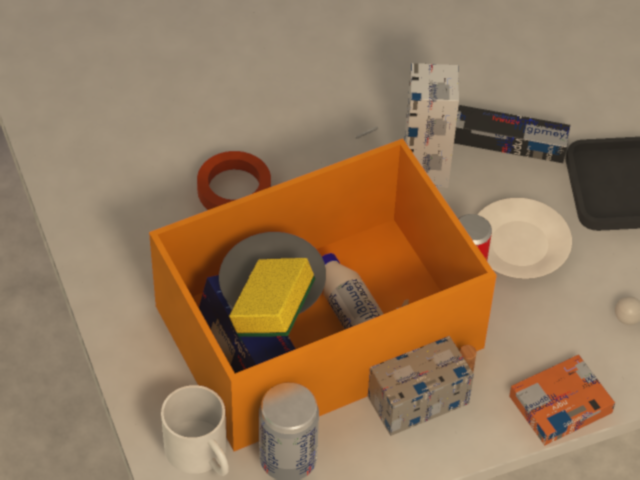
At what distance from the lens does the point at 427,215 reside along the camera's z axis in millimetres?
2453

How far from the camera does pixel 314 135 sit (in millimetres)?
2685

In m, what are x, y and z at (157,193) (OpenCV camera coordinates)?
(-0.238, -0.068, 2.610)

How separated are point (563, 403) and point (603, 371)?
99 millimetres

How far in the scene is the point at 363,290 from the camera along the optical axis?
2.44m

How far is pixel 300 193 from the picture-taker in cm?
243.0

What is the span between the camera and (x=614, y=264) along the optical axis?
2549 millimetres

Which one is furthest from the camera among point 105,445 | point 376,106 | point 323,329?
point 105,445

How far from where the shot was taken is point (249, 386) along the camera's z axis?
2.24 m

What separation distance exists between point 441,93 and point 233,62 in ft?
1.40

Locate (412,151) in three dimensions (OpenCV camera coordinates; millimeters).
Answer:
(133, -127, 2565)

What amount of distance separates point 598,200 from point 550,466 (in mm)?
716

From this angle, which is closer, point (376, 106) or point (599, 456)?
point (376, 106)

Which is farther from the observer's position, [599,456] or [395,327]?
[599,456]

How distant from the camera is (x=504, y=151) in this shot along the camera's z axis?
8.754ft

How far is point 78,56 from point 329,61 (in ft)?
1.28

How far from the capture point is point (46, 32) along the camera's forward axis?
2.80 metres
